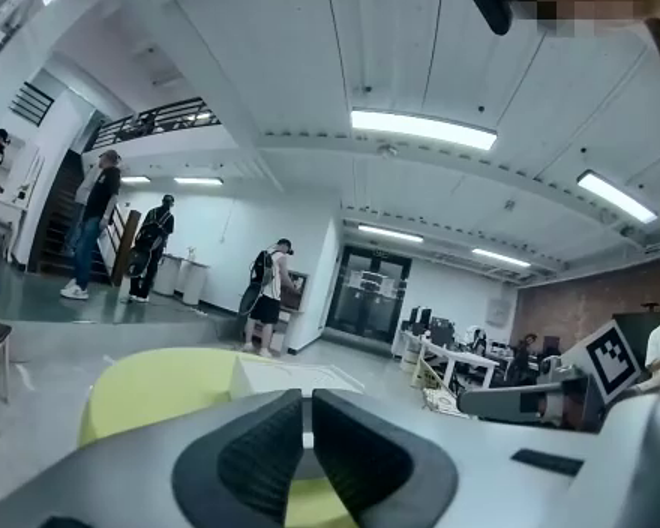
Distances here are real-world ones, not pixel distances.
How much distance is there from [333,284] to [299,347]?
1.992 metres

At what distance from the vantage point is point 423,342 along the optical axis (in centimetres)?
330.5

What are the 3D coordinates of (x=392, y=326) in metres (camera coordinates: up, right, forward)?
(-1.400, 1.432, 4.989)

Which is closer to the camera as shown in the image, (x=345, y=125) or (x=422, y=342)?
(x=345, y=125)

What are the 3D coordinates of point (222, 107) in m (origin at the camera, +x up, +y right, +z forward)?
(1.754, -1.127, 2.071)

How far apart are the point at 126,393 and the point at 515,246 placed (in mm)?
5672

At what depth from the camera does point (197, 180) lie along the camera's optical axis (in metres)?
3.705

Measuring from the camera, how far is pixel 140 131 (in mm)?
3666

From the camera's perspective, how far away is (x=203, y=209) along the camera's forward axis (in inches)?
162.72

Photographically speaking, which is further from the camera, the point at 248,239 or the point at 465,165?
the point at 248,239

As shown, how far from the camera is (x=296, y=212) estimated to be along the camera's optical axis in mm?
3912

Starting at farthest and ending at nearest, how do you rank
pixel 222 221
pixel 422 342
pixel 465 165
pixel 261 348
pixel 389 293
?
1. pixel 389 293
2. pixel 222 221
3. pixel 422 342
4. pixel 261 348
5. pixel 465 165

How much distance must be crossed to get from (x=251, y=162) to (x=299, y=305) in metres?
2.533

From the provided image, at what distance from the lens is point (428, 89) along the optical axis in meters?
1.690

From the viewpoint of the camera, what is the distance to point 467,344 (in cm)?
374.3

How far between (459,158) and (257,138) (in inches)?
100.12

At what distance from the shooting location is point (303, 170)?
3.565 metres

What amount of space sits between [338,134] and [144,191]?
4.973 metres

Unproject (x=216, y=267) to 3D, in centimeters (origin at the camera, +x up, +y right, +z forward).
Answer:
(-5.0, -207.2, 384.1)

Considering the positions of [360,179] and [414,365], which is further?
[414,365]

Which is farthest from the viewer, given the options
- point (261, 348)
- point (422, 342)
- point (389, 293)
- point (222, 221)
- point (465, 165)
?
point (389, 293)

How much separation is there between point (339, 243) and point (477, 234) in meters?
2.838

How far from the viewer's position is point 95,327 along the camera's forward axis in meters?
1.250
